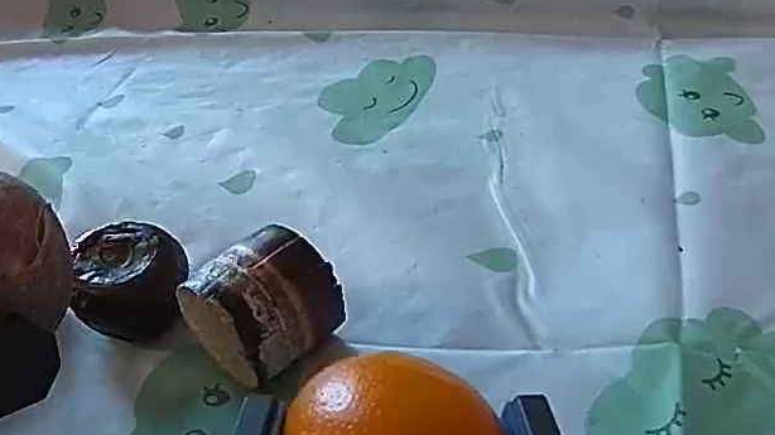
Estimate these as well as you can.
With the gripper at the image centre, which of its sides is less likely to bump the cut dark roll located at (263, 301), left or right?
[A] right [B] left
[A]

Of two statements, 'the cut dark roll is left of the centre' and 'the cut dark roll is right of the centre', which is false, the first or the second?
[A] the second [B] the first
[A]

